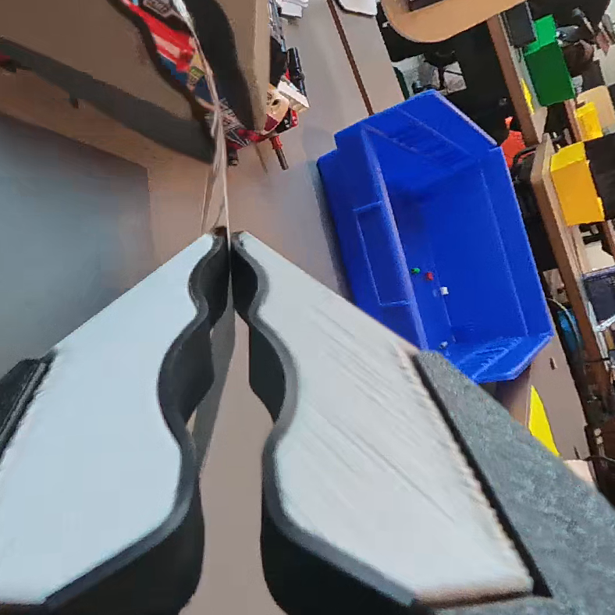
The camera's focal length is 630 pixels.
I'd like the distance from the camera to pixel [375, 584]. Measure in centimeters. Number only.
6.6
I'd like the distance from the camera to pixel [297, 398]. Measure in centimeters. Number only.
9.0
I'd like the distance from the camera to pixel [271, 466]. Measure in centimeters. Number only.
7.9
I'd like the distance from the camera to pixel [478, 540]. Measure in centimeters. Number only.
7.2
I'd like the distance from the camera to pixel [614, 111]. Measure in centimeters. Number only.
514.5
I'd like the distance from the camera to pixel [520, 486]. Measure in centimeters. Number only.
8.0
